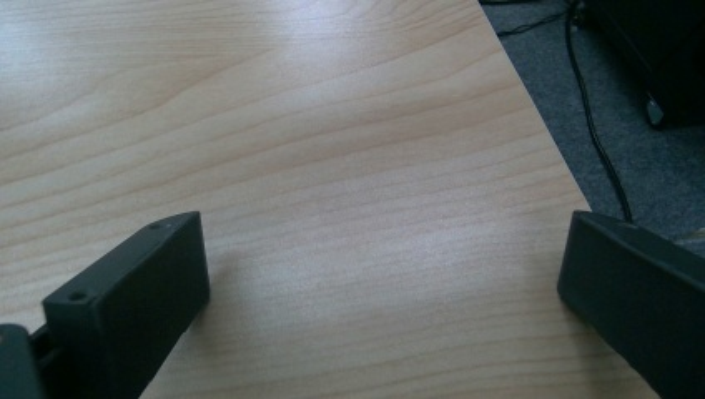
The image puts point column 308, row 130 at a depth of 0.122 meters.
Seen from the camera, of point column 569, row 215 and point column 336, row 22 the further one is point column 336, row 22.
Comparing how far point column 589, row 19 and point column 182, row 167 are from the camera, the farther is point column 589, row 19.
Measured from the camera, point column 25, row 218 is 0.107 meters away.
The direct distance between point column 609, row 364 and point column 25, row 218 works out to 0.167 meters.
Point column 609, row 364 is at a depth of 0.090 meters.
